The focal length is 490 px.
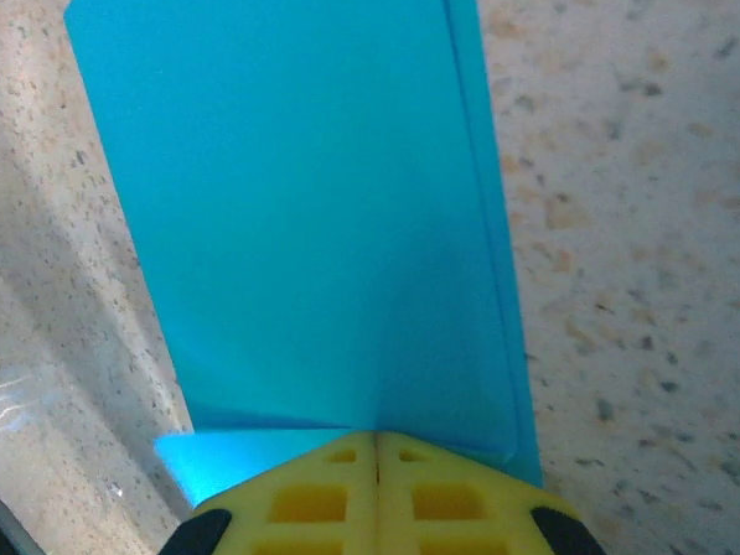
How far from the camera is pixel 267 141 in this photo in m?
0.094

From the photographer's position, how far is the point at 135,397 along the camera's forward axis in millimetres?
165

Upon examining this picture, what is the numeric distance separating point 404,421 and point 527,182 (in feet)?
0.160

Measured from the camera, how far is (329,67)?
8.1cm

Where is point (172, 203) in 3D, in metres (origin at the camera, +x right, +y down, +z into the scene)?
(-0.049, -0.018, 0.121)

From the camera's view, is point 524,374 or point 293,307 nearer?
point 524,374

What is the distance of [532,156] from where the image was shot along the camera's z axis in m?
0.063

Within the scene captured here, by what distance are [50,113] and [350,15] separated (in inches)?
4.96

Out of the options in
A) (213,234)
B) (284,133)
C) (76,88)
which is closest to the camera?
(284,133)

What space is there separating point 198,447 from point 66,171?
9.8cm

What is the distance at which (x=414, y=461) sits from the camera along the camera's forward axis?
7.7 centimetres

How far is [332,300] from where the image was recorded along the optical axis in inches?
3.67

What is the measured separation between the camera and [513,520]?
0.199 ft

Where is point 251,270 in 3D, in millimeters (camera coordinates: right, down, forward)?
(-26, -2, 107)

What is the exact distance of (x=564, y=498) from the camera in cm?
7.2

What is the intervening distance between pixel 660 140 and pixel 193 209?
0.097 metres

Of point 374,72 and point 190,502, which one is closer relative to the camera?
point 374,72
